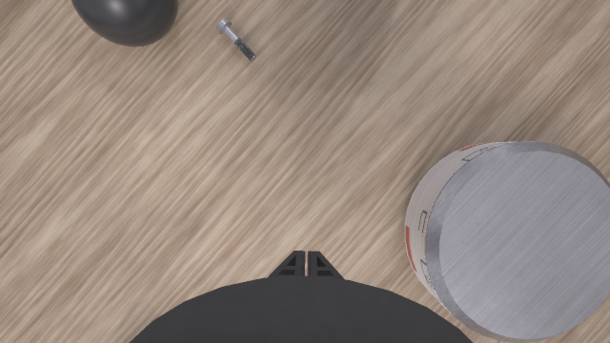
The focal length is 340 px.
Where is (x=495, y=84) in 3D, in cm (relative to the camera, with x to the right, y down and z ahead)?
(9.4, -4.3, 16.7)

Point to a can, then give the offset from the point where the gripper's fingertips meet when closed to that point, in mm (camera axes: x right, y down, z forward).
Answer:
(513, 238), offset (83, -11, 5)

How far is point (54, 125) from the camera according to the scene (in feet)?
0.525

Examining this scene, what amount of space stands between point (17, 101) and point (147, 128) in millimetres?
60

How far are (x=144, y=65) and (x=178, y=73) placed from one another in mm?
16

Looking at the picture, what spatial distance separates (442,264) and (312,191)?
6.6cm

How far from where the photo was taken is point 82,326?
0.547 ft

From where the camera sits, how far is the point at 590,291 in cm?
13.9

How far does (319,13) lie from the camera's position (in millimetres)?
162

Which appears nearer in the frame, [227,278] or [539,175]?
[539,175]

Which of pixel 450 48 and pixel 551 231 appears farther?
pixel 450 48

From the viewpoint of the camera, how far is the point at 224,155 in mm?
164

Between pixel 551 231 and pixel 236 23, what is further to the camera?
pixel 236 23

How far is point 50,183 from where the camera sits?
0.531 ft

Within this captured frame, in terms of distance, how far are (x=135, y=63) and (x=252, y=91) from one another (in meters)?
0.056

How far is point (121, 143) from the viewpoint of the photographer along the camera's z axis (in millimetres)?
162

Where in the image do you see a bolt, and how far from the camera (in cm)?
(234, 38), 15.5 cm

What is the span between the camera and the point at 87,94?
160 mm

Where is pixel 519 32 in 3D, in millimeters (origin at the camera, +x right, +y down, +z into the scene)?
(105, -68, 166)
